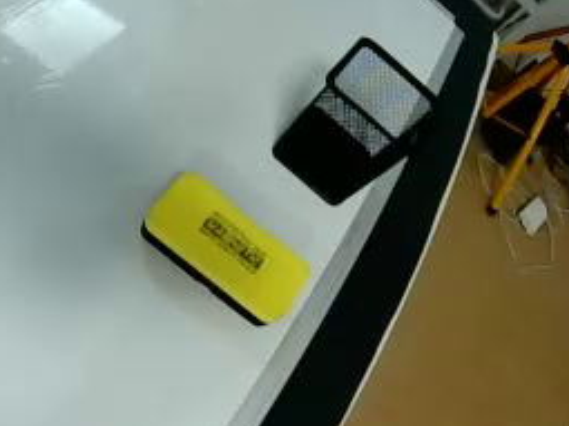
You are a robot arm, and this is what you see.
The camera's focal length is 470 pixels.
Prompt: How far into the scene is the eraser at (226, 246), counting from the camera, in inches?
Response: 11.9 in

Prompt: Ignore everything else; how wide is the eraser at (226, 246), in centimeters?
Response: 5.4 cm

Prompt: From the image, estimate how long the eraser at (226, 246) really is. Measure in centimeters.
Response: 11.2 cm

